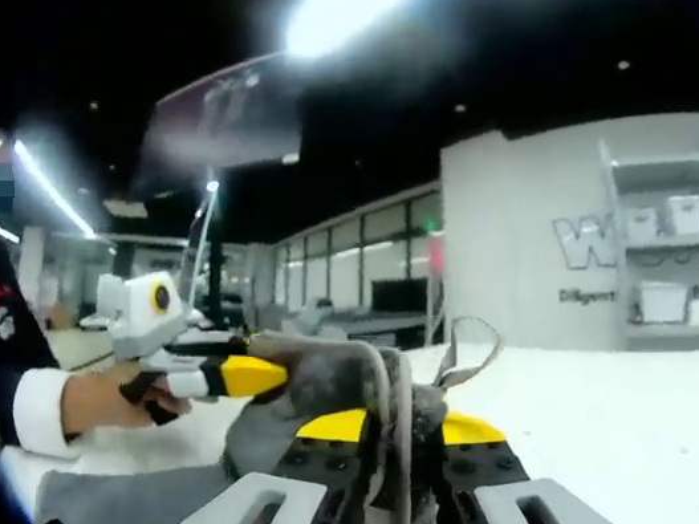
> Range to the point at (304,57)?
53.4 cm
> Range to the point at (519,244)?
220.6 cm
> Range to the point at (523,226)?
222.1 cm
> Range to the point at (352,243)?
479.4 cm
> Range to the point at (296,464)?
6.2 cm
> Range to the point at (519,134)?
229.3 cm
